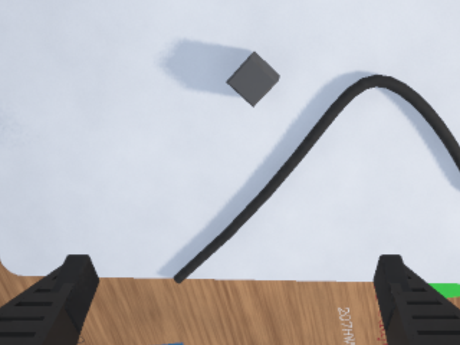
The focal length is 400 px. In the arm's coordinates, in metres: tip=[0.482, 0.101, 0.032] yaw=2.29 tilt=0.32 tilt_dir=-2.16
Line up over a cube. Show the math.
Cube: pixel (253, 79)
Spot straight below the gripper: (263, 164)
Gap right in the image ≈ -0.003 m
Gap up in the image ≈ 0.050 m
Image right, in the arm's axes = (cos(yaw), sin(yaw)) = (cos(2.29), sin(2.29)) = (-0.659, 0.752)
Image up, in the arm's axes = (-sin(yaw), cos(yaw)) = (-0.752, -0.659)
Move = gap right × image right + gap up × image up = -0.003 × (-0.659, 0.752) + 0.050 × (-0.752, -0.659) = (-0.036, -0.035) m
New position = tip + move = (0.482, 0.101) + (-0.036, -0.035) = (0.446, 0.066) m
Distance to move = √((-0.036)² + (-0.035)²) = 0.050 m
Lined up before the move (within 0.02 m)? 0.050 ≥ 0.02, so no
